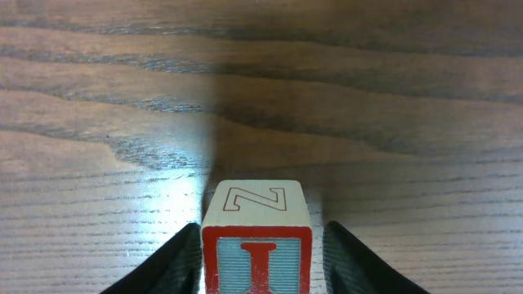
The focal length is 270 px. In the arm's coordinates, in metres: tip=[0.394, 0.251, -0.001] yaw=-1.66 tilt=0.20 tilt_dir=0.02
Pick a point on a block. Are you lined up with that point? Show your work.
Block: pixel (257, 228)
Spot straight below the gripper: (258, 242)
Gap right in the picture ~ 0.000 m
Gap up in the picture ~ 0.018 m
Picture right, in the arm's axes = (cos(yaw), sin(yaw)) = (cos(-1.66), sin(-1.66)) = (-0.089, -0.996)
Picture up, in the arm's axes = (-sin(yaw), cos(yaw)) = (0.996, -0.089)
Move = gap right * picture right + gap up * picture up = 0.000 * (-0.089, -0.996) + 0.018 * (0.996, -0.089) = (0.018, -0.002) m
Target = tip + move = (0.394, 0.251) + (0.018, -0.002) = (0.412, 0.249) m
Distance to move = sqrt(0.018**2 + (-0.002)**2) = 0.018 m
Lined up (within 0.02 m)? 0.018 < 0.02, so yes
